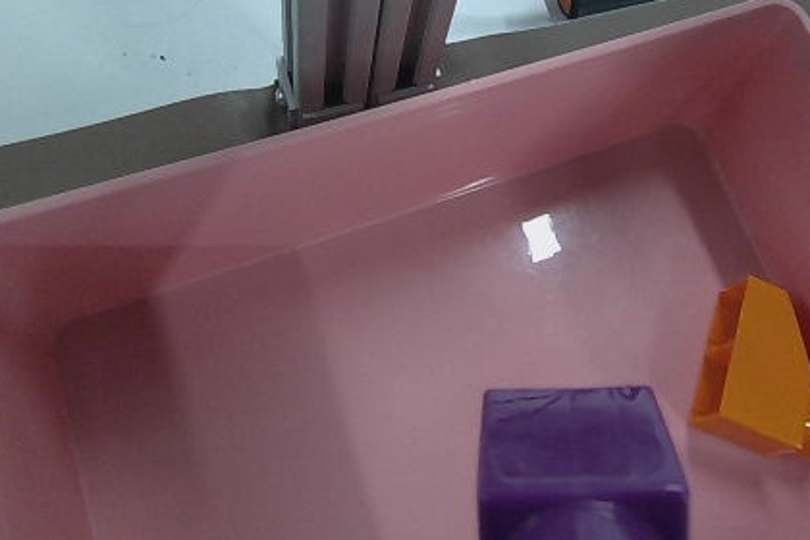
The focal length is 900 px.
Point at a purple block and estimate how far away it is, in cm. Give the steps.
Pixel: (581, 490)
Endpoints: (479, 491), (687, 491)
Size in pixels = 687 - 479 = 208 px
Actual size ≈ 3.4 cm
Distance = focal length · actual size / size in pixels = 900 · 3.4 / 208 = 14.7 cm
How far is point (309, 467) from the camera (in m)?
0.348
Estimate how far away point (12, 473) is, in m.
0.264
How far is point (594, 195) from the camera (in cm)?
42.1
